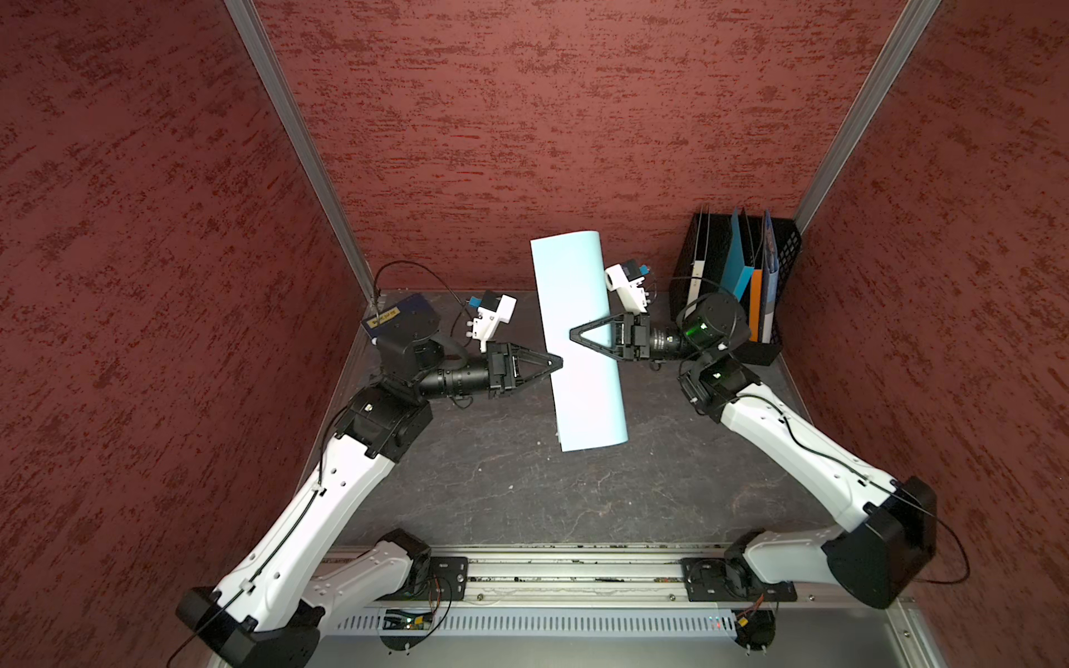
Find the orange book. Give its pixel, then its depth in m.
(755, 306), 0.937 m
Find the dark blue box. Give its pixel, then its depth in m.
(411, 322), 0.466 m
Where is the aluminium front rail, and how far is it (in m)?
(508, 593), 0.743 m
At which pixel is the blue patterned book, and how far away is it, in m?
(769, 271), 0.867 m
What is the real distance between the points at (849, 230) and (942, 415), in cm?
42.7
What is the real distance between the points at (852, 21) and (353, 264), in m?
1.24
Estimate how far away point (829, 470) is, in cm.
44.5
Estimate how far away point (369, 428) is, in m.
0.45
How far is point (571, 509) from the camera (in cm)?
83.9
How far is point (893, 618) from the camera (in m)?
0.73
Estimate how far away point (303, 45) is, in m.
0.77
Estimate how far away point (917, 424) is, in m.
0.73
